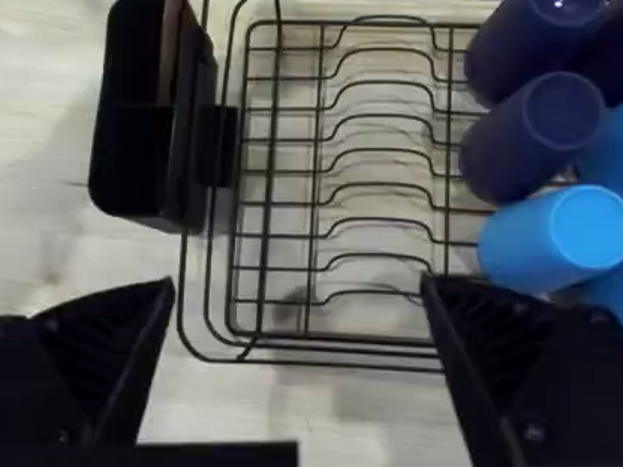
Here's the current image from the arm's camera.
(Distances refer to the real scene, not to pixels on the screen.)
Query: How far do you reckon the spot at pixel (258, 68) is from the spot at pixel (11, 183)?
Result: 24.3 cm
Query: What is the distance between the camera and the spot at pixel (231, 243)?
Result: 45.8 cm
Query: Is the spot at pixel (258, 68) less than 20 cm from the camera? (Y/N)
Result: N
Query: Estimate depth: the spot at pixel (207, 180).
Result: 42.6 cm
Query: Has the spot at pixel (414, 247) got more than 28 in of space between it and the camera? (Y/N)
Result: N
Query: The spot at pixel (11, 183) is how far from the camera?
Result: 47.7 cm
